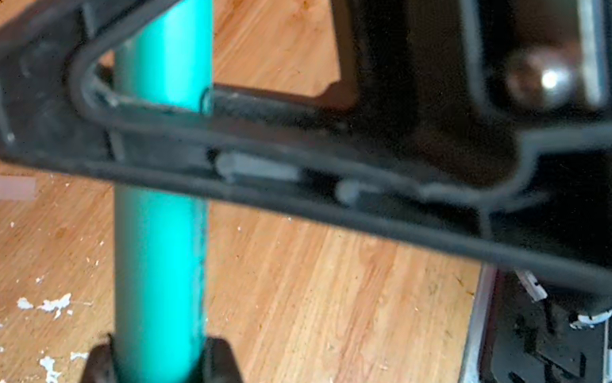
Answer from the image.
| the point at (455, 90)/the point at (394, 375) closer to camera | The point at (455, 90). |
| the point at (37, 79)/the point at (40, 266) closer to camera | The point at (37, 79). |
| the point at (27, 111)/the point at (404, 29) closer to camera | The point at (27, 111). |
| real distance the point at (27, 111) to the point at (40, 266) | 303 mm. |
| the point at (232, 202) distance to camera | 74 mm. |
| dist the point at (37, 79) to the point at (232, 202) | 30 mm. |
| Euclidean the point at (404, 29)–the point at (394, 375) | 337 mm. |
